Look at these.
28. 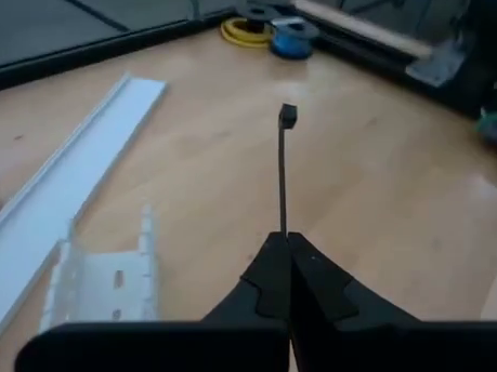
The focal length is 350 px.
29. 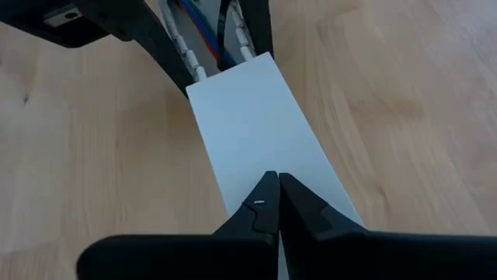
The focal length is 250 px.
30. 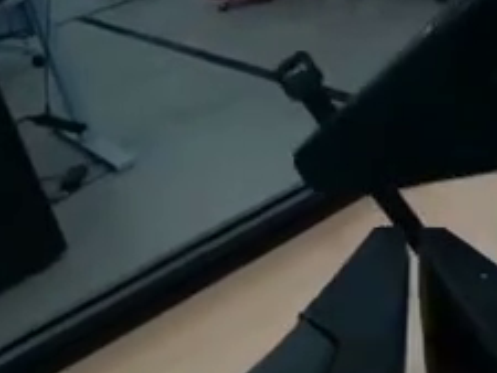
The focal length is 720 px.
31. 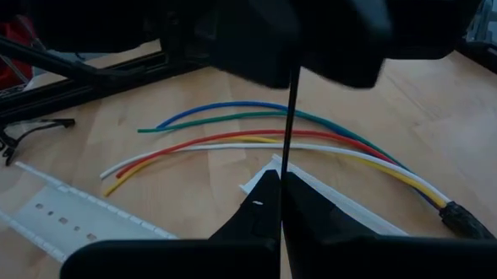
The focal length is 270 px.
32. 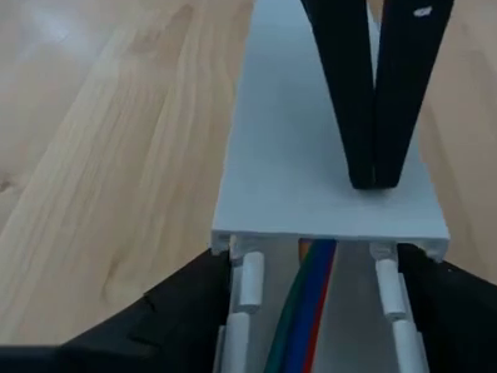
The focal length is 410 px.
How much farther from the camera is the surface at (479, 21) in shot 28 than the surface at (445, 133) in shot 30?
0.261 metres
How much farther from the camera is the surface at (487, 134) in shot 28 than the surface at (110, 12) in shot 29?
0.258 metres
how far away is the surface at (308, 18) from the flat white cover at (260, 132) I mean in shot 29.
0.113 metres
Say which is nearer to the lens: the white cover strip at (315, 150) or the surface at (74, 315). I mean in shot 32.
The white cover strip at (315, 150)
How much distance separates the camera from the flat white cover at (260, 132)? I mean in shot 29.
0.110 metres
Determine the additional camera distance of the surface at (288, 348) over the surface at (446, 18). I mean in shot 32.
0.024 metres
